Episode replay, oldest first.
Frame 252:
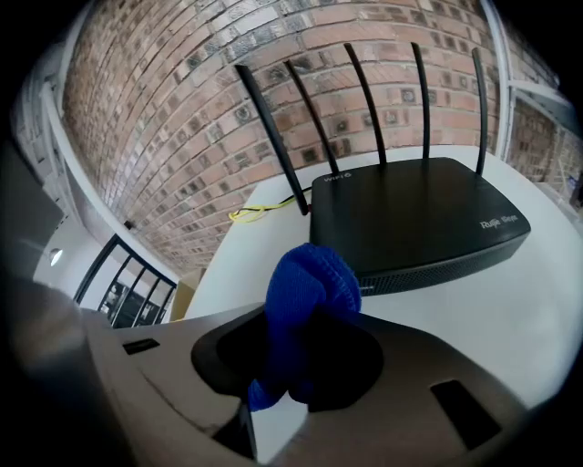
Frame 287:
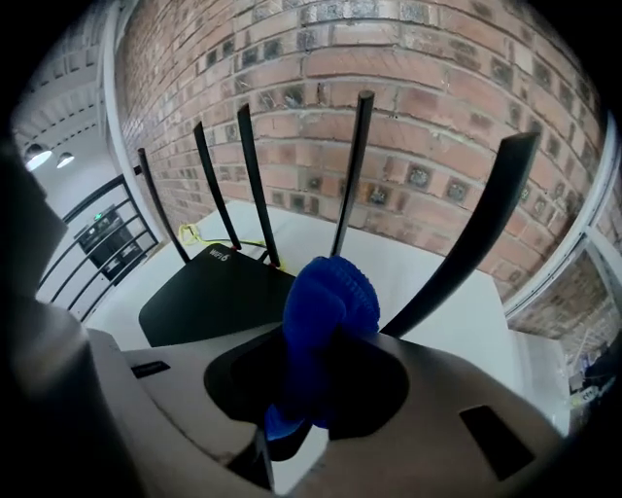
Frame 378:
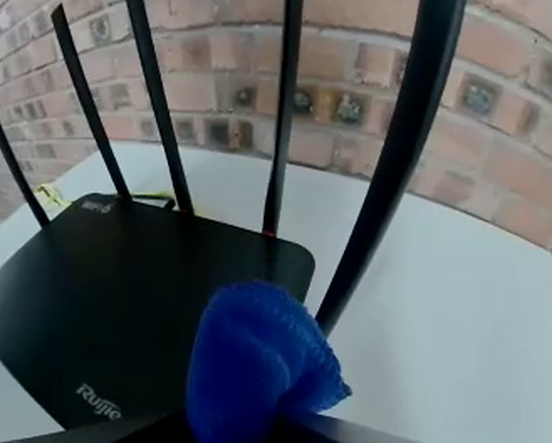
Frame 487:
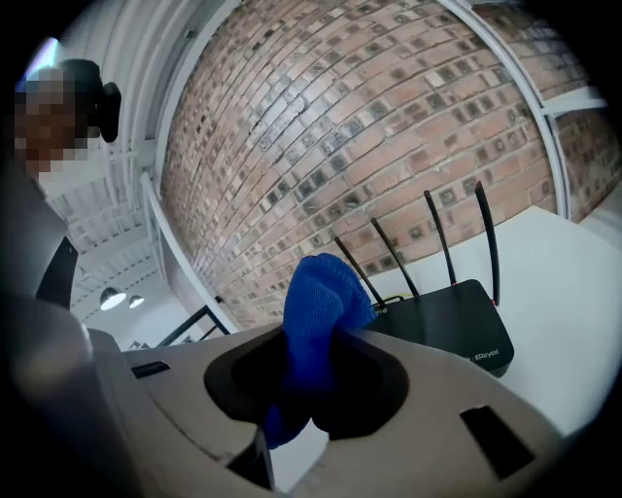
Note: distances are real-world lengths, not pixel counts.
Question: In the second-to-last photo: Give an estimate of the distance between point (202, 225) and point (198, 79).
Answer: Looks like 28.7 cm.

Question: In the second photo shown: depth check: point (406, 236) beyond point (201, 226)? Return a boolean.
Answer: false

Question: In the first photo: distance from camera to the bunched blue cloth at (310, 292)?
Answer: Estimated at 9.0 cm.

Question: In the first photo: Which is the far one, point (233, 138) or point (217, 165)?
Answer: Point (217, 165) lies farther out.

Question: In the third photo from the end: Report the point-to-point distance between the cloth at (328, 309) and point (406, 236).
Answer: Best guess: 32.8 cm.

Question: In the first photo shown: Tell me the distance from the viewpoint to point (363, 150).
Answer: I'd estimate 36.7 cm.

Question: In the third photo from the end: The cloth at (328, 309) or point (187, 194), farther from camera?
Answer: Point (187, 194) is more distant.

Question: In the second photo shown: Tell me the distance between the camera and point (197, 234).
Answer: 33.2 cm.

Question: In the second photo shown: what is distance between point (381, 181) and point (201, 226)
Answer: Close to 48.7 cm.

